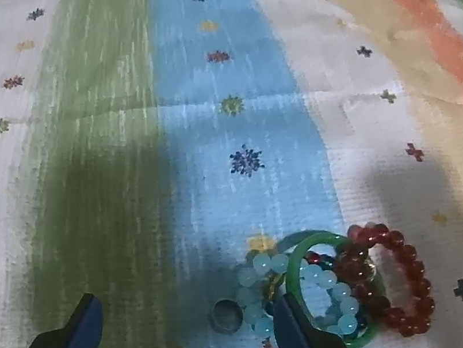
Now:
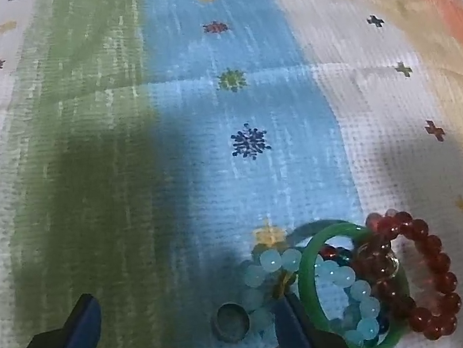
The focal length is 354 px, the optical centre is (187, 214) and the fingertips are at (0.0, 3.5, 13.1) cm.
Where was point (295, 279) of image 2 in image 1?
[284, 280]
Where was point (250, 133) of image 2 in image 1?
[247, 154]
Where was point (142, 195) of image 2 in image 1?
[150, 205]
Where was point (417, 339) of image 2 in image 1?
[393, 336]
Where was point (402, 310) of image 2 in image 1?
[378, 310]
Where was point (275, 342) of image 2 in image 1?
[268, 337]
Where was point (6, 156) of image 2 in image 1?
[27, 165]
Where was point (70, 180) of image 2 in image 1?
[86, 189]
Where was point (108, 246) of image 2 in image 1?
[120, 248]
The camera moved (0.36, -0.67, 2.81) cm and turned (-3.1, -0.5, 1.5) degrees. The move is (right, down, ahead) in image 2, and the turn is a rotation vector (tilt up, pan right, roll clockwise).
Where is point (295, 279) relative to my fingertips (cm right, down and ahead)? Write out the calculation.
Same point in image 1: (284, 280)
Lens distortion: small
Without the rotation = (284, 280) rotated by (3.1, 0.5, -1.5) degrees = (288, 258)
Shift in y = 258 − 279 = -21 px
Pixels from centre = 258 − 214 = 44 px
Depth = (focal length × move down − pixels from centre × move ahead) ÷ shift = (354 × (-0.67) − 44 × 2.81) ÷ (-21) = (-237.18 − 123.64) ÷ (-21) = -360.82 ÷ (-21) = 17.2 cm
Right of the camera ≈ 5.5 cm
Down from the camera ≈ 3.3 cm
From the fingertips = (right, down, depth) − fingertips = (5.5, 3.3, 17.2) − (0.0, 3.5, 13.1) = (5.5, -0.2, 4.1) cm
Would the fingertips close on that exact spot? no
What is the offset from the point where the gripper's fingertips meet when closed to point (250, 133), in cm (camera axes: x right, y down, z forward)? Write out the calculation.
Same point in image 1: (247, 154)
Lens distortion: small
Without the rotation = (247, 154) rotated by (3.1, 0.5, -1.5) degrees = (249, 132)
Shift in x = 249 − 250 = -1 px, too small to triangulate
Depth by eye ≈ 20.8 cm
Right of the camera ≈ 3.8 cm
Down from the camera ≈ -4.9 cm
From the fingertips = (right, down, depth) − fingertips = (3.8, -4.9, 20.8) − (0.0, 3.5, 13.1) = (3.8, -8.4, 7.7) cm
Would the fingertips close on that exact spot? no
